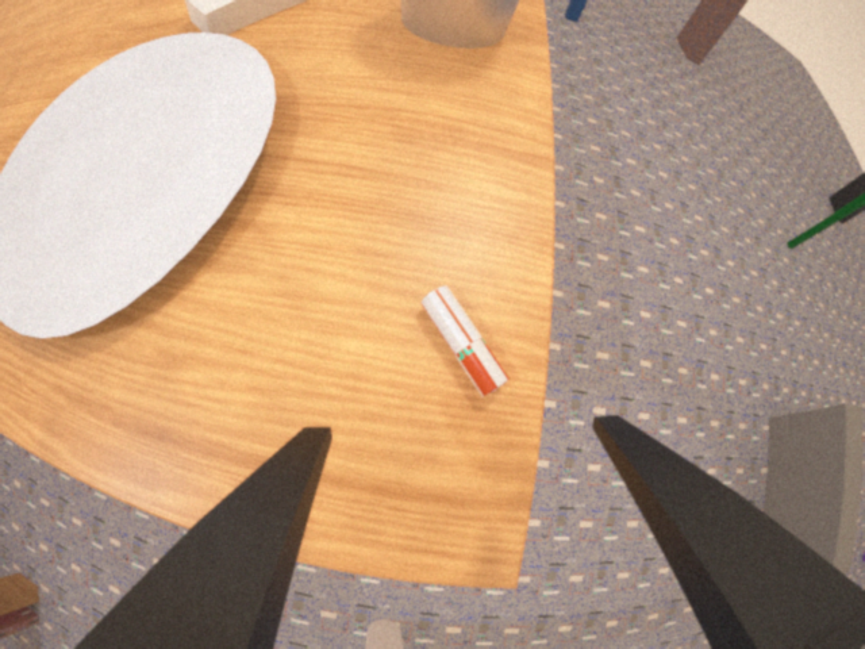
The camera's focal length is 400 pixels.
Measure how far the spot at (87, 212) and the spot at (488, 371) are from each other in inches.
10 in

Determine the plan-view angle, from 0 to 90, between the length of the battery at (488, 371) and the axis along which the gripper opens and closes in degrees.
58°

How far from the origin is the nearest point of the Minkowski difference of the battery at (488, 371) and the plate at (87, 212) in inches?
4 in

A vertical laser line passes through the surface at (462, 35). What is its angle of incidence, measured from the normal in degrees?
85°

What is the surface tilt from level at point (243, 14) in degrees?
90°

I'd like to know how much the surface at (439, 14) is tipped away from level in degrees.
85°

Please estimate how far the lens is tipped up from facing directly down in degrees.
18°

